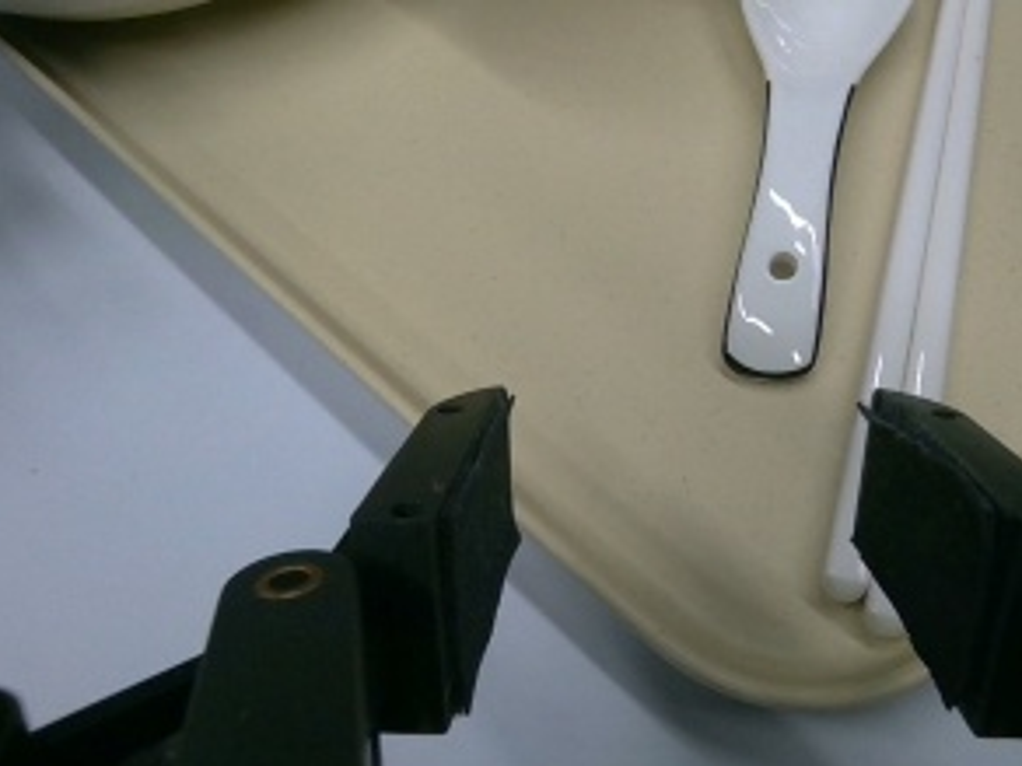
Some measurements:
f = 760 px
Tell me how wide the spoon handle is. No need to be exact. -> About 2 cm
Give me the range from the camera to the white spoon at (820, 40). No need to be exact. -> About 21 cm
